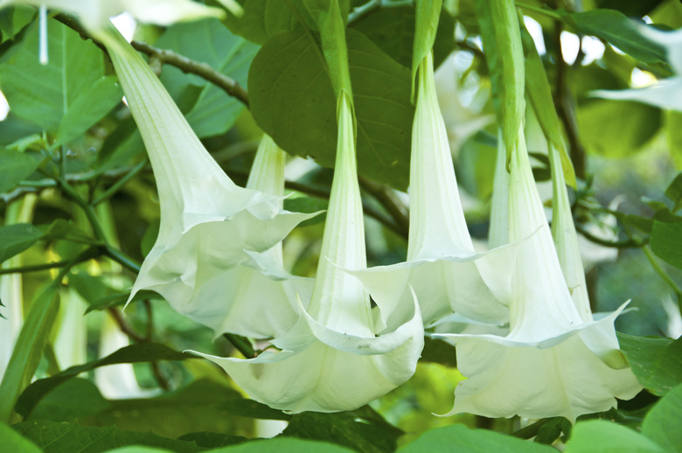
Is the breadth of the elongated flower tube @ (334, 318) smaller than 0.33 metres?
yep
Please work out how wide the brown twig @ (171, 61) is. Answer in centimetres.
1.0 centimetres
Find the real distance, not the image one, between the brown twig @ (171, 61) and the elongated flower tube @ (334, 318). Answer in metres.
0.328 metres
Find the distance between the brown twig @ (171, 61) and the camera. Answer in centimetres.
87.0 centimetres
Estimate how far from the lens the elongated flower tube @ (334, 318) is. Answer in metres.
0.656 metres
